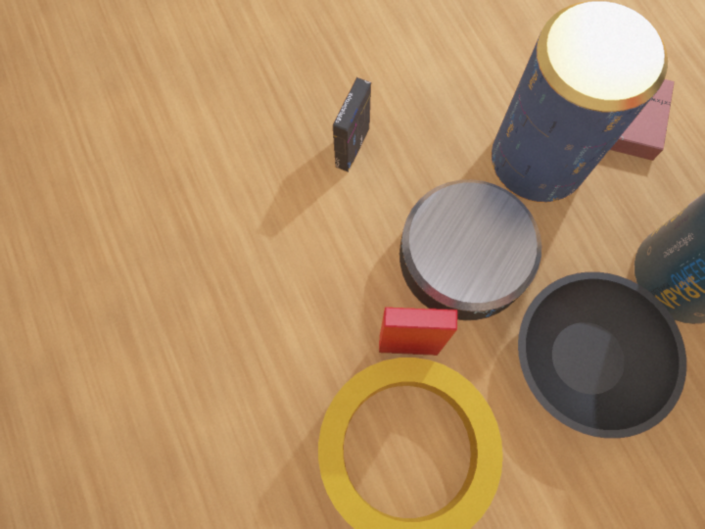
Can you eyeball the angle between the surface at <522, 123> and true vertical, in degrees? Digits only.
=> 0
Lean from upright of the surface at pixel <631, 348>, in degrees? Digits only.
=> 53
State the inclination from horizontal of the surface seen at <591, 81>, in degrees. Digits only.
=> 0
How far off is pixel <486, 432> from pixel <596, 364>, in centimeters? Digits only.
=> 9
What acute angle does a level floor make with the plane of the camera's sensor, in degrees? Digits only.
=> 17
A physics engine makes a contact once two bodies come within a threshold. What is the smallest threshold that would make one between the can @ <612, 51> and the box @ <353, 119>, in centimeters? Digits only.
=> 9
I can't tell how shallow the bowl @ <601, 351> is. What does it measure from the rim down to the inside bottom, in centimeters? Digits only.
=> 2
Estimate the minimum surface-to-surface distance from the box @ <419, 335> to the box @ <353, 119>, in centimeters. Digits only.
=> 12
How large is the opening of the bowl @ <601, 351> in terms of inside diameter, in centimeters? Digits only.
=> 9
